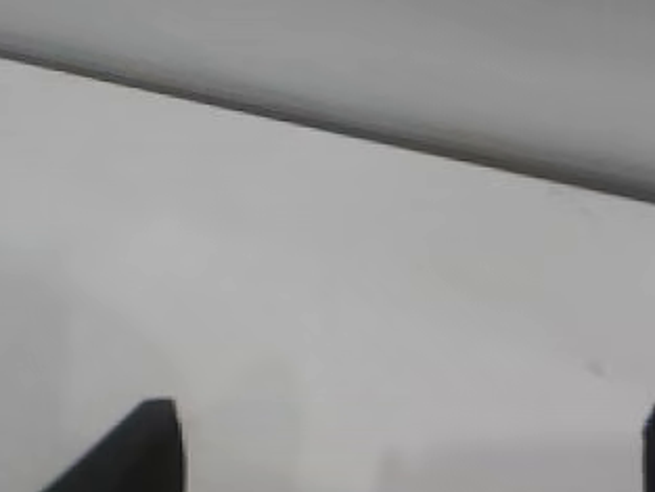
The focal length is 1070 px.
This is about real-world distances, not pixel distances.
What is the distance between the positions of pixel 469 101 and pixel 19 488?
0.623 ft

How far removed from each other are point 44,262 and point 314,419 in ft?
0.364

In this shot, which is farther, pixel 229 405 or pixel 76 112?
pixel 76 112

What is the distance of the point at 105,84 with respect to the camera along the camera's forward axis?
40.5 cm

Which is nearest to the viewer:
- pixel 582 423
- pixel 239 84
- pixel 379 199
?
pixel 582 423

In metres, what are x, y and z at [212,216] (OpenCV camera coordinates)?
(-0.039, -0.010, 0.366)

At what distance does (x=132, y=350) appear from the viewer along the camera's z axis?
352 millimetres

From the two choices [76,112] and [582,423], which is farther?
[76,112]

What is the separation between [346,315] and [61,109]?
0.138 metres

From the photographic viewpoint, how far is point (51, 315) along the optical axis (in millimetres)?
363

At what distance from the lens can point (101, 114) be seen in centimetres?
39.6

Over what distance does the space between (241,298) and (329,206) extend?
0.137 ft

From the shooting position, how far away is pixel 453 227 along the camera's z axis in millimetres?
344

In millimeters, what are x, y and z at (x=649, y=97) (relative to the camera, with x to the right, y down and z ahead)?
(102, -47, 333)

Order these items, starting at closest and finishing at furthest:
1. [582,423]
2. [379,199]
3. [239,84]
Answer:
[582,423], [379,199], [239,84]

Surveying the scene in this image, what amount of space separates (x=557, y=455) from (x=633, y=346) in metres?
0.040

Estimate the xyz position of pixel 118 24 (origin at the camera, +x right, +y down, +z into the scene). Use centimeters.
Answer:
(-8.0, -8.5, 41.7)

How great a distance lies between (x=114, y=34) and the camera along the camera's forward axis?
0.425 metres

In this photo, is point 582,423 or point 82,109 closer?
point 582,423

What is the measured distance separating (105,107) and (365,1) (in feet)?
0.353

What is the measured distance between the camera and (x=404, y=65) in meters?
0.368

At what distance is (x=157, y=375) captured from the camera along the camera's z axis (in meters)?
0.346

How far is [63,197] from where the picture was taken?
382mm
